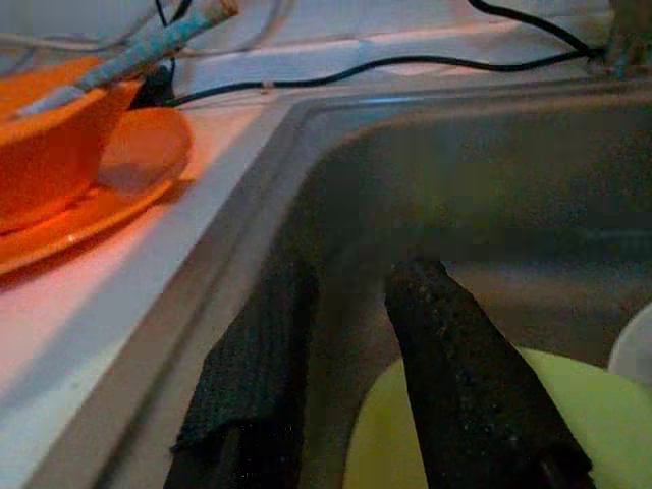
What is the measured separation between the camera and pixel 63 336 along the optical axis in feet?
0.502

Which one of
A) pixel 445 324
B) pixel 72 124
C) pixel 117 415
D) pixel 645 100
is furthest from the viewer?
pixel 645 100

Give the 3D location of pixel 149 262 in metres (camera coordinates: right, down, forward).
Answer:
(-0.082, 0.011, 0.189)

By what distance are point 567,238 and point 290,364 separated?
0.355 metres

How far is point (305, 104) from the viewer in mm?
348

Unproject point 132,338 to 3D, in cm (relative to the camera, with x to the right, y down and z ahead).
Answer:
(-6.9, 3.6, 14.5)

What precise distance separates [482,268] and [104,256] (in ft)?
0.981

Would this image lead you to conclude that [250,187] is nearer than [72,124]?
No

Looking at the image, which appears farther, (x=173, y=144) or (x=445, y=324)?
(x=173, y=144)

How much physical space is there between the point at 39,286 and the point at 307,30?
12.47 inches

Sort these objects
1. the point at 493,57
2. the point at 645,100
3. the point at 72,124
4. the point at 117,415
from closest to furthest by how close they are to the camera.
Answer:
1. the point at 117,415
2. the point at 72,124
3. the point at 645,100
4. the point at 493,57

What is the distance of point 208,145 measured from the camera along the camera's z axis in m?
0.313

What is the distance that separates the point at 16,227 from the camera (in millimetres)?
208

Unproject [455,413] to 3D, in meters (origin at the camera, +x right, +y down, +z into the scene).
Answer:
(0.020, 0.027, 0.063)

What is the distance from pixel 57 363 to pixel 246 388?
0.386 ft

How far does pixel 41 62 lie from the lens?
427 mm

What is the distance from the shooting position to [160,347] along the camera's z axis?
0.140m

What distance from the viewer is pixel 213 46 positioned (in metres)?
0.403

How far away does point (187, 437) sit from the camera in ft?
0.192

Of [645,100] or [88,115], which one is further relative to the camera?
[645,100]

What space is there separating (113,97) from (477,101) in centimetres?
25.5

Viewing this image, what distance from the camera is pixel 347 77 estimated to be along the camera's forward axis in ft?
1.282

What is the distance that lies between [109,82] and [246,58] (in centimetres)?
25.2
